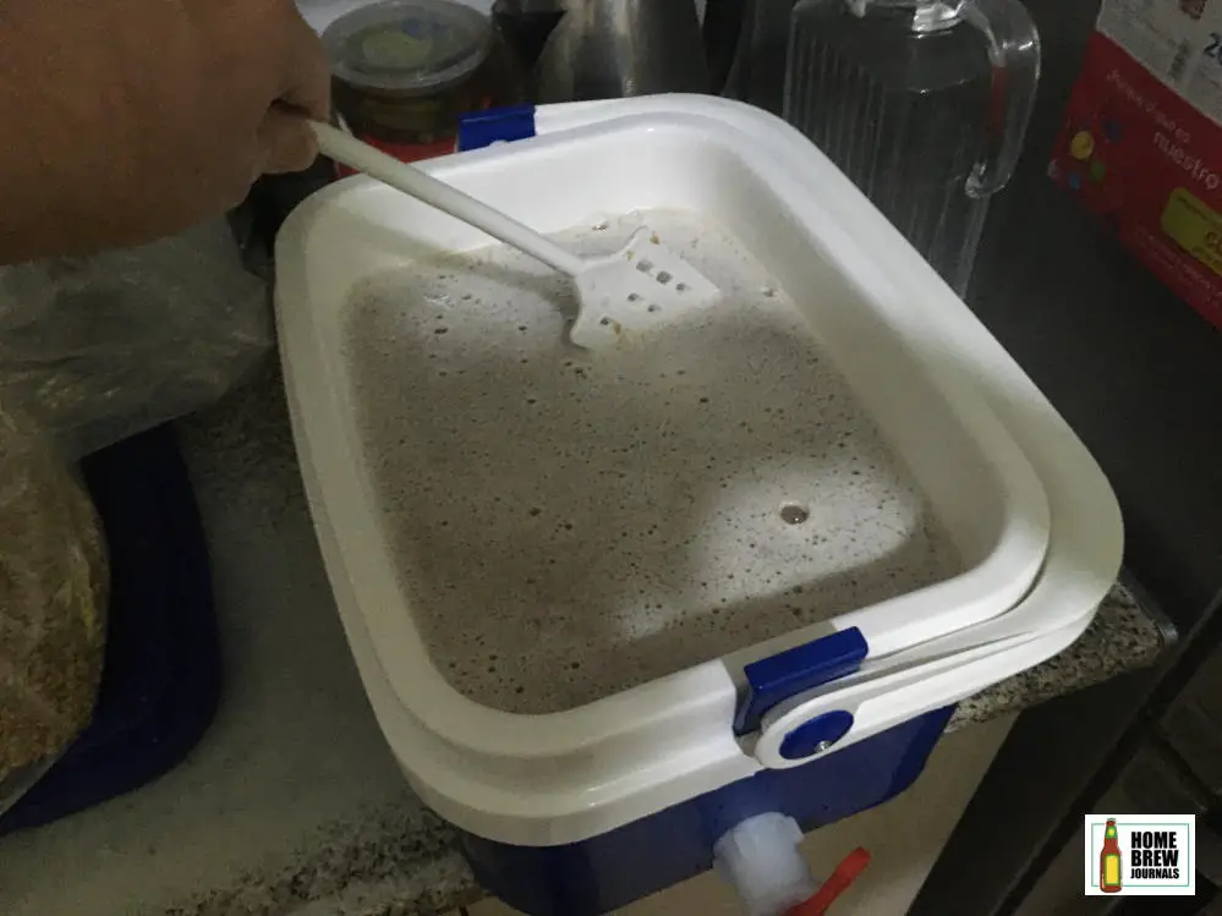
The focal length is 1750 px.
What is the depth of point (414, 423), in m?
0.880
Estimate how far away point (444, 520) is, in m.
0.840
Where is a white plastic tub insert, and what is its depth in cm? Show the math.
Position in the image: (662, 494)
Endpoints: (295, 421), (1114, 531)
Apparent size = √((1114 − 295)² + (531 − 421)²) = 826 px
Actual size ≈ 40.0 cm
Distance = focal length × actual size / apparent size = 1750 × 40.0 / 826 = 84.7 cm
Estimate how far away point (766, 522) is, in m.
0.845
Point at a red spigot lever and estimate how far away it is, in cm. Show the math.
Position in the image: (833, 884)
Endpoints: (785, 915), (867, 853)
Apparent size = √((867 − 785)² + (915 − 853)²) = 103 px
Actual size ≈ 4.5 cm
Distance = focal length × actual size / apparent size = 1750 × 4.5 / 103 = 76.5 cm
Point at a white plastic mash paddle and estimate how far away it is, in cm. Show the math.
Position in the image: (597, 279)
Endpoints: (314, 132), (700, 305)
Apparent size = √((700 − 314)² + (305 − 132)²) = 423 px
Actual size ≈ 22.3 cm
Distance = focal length × actual size / apparent size = 1750 × 22.3 / 423 = 92.3 cm
